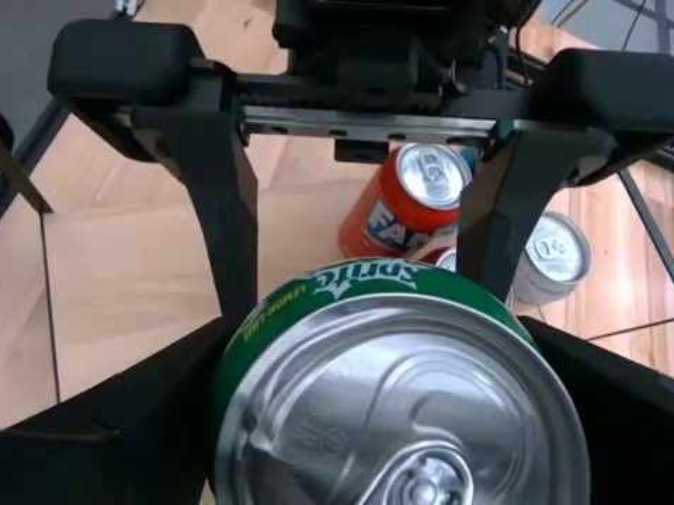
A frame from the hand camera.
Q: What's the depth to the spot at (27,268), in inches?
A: 14.3
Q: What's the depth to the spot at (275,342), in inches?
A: 2.7
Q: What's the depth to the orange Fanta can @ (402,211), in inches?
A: 11.8
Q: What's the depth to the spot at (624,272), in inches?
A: 21.4
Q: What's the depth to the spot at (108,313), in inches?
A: 13.0
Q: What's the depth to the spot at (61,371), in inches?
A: 12.0
